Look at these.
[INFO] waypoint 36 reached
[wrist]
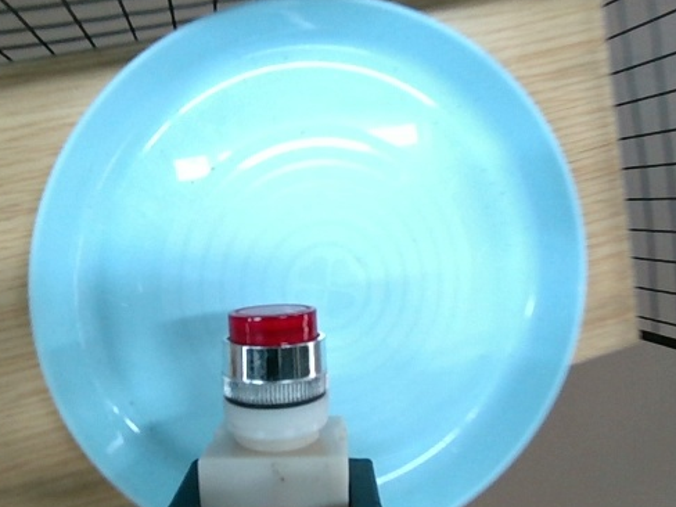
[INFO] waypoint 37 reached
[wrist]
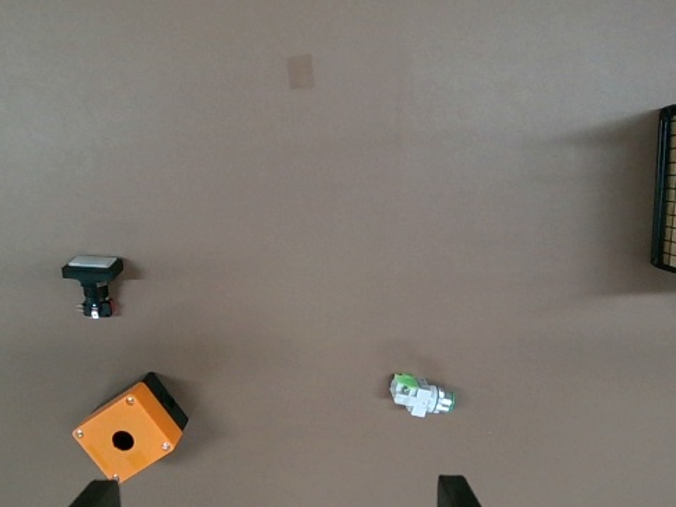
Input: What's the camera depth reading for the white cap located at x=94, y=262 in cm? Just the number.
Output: 52.5
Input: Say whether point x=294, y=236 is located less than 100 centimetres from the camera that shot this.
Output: yes
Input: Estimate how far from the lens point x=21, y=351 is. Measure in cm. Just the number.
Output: 55.8
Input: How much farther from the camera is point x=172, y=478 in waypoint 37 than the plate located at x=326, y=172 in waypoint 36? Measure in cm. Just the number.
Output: 39.2
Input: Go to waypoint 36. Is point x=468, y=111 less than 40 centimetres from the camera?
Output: yes
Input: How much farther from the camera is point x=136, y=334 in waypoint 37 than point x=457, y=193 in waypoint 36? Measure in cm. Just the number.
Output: 35.0
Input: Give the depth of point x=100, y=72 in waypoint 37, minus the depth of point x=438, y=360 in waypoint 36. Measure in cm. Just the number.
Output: 30.4
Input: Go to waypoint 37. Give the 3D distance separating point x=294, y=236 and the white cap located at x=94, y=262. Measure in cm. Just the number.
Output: 20.1
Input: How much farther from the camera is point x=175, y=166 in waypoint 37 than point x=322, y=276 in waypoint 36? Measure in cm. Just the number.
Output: 33.7
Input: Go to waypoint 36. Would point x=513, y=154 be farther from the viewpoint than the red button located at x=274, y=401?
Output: yes
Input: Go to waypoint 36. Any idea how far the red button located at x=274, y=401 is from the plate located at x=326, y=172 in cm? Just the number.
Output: 9.2
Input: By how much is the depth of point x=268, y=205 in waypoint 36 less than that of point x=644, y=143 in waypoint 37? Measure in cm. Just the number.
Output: 35.6
